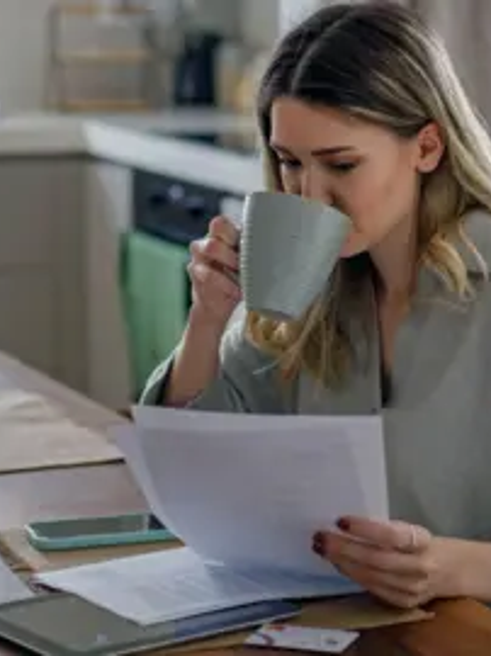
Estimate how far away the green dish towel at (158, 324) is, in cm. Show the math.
Opposite edges: (132, 229), (137, 397)
Real size across the view ~ 31.6 cm
Size in pixels = sqrt((137 - 132)**2 + (397 - 229)**2) = 168 px
Focal length ~ 3270 px
Depth = focal length * real size / size in pixels = 3270 * 31.6 / 168 = 615.1 cm
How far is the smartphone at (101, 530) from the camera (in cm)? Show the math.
Opposite edges: (28, 537), (165, 526)
Real size across the view ~ 11.4 cm
Size in pixels = sqrt((165 - 28)**2 + (537 - 526)**2) = 137 px
Depth = focal length * real size / size in pixels = 3270 * 11.4 / 137 = 272.1 cm
